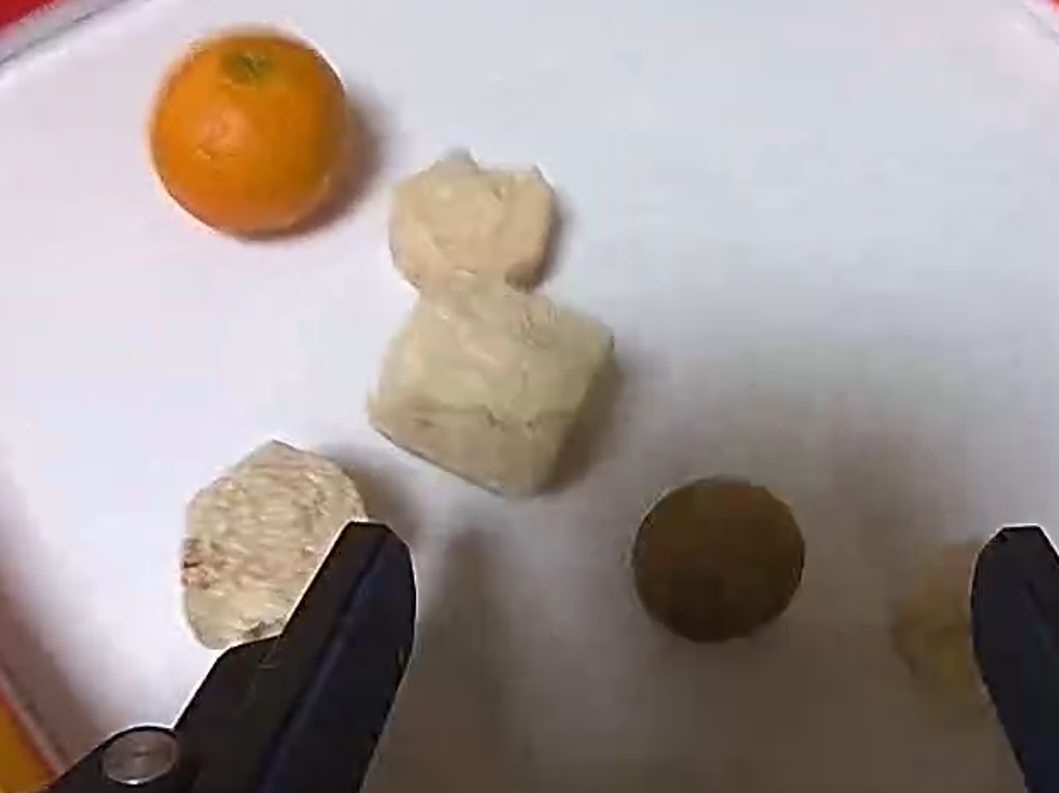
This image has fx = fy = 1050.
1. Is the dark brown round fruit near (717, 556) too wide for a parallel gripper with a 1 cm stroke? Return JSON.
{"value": true}
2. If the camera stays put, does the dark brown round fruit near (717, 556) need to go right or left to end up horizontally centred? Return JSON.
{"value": "left"}
